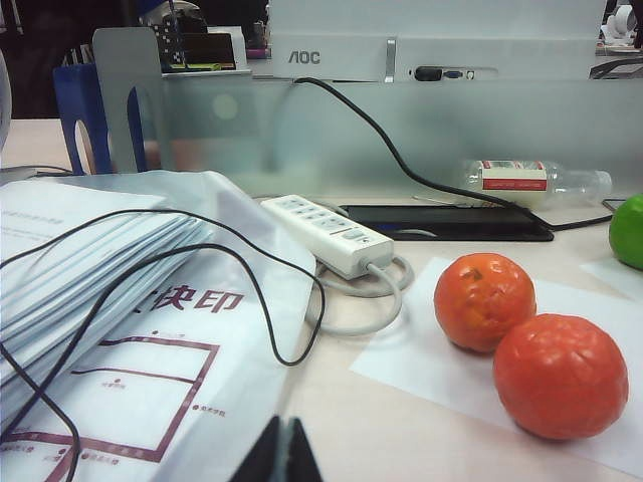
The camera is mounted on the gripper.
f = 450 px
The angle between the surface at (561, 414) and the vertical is 4°.
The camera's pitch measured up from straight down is 64°.
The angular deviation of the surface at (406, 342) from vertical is 89°.
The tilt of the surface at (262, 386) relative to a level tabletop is 28°.
